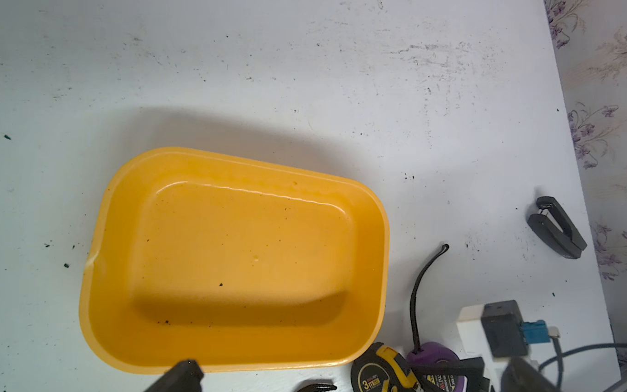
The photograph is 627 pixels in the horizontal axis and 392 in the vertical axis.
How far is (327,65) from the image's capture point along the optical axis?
388 mm

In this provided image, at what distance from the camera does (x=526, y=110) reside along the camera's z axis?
0.48 metres

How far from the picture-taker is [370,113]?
0.40 meters

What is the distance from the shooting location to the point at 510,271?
1.405 feet

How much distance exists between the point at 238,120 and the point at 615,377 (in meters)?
0.71

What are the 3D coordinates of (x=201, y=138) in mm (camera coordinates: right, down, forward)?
(-113, -56, 339)

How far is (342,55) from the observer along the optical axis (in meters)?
0.40

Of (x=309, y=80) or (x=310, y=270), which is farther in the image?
(x=309, y=80)

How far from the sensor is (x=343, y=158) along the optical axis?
1.241ft

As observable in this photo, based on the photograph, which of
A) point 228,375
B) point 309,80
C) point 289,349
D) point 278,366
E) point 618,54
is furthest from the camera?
point 618,54

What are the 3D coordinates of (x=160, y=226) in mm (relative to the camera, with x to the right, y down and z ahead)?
(-143, 27, 317)

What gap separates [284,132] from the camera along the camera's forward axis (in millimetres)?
363

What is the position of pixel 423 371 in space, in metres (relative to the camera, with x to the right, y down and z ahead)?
(0.120, 0.177, 0.319)

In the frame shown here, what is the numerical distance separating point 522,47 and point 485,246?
1.096 feet

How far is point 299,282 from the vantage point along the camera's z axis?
0.34 m

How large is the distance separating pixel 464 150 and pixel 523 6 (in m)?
0.30

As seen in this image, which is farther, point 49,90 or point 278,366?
point 49,90

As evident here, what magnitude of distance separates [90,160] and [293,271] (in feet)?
0.70

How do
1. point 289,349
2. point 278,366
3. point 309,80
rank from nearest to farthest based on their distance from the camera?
point 278,366 → point 289,349 → point 309,80

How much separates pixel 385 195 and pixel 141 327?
28.5 cm

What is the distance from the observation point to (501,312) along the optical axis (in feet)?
0.77

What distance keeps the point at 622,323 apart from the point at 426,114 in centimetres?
55.6

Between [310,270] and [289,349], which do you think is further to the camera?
[310,270]
